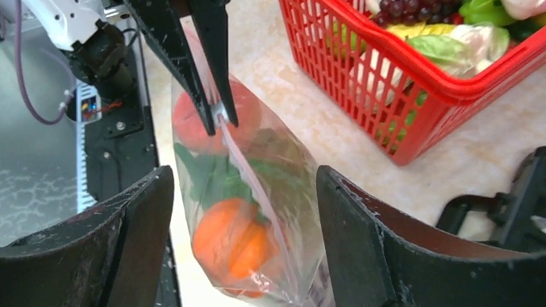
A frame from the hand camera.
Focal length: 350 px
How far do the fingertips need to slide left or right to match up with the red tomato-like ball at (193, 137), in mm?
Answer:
40 mm left
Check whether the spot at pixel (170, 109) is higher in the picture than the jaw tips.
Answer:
yes
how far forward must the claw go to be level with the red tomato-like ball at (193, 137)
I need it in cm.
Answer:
about 7.6 cm
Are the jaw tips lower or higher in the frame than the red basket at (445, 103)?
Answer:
lower
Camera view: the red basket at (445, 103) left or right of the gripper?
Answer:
right
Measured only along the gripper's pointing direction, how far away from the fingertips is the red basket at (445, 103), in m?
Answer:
about 0.117 m
